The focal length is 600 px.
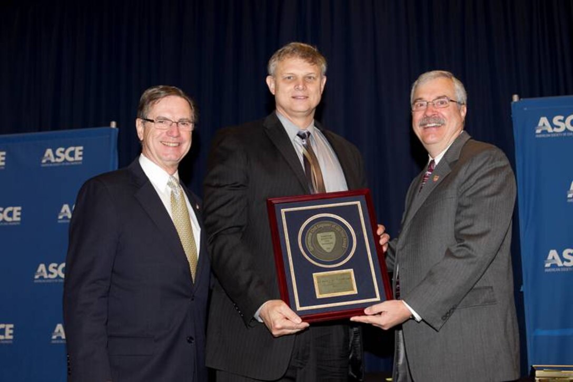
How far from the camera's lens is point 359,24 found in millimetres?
5941

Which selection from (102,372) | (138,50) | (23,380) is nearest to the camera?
(102,372)

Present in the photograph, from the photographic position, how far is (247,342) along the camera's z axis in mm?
2838

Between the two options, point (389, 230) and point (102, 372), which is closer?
point (102, 372)

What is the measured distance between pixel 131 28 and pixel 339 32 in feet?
7.47

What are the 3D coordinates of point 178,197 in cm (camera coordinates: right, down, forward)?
(-56, 3, 311)

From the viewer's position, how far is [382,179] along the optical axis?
5.78m

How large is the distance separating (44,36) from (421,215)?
5.36m

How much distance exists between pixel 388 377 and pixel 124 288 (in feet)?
9.41

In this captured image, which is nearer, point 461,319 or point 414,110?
point 461,319

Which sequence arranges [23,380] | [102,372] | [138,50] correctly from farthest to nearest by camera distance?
[138,50]
[23,380]
[102,372]

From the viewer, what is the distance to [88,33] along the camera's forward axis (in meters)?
6.58

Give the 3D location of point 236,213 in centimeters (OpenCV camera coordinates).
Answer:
(-24, 11, 293)

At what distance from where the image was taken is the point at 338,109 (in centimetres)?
587

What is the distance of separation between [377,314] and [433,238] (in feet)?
1.57

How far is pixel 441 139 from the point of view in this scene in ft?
10.6

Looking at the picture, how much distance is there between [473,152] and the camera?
3.00 meters

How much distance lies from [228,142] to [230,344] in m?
1.01

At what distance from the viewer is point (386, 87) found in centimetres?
583

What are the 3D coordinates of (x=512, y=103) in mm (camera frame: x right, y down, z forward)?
(1870, -720, 4926)

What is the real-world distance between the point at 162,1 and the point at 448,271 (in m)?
4.83

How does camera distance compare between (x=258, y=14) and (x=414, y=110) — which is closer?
(x=414, y=110)

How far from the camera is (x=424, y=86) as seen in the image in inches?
130
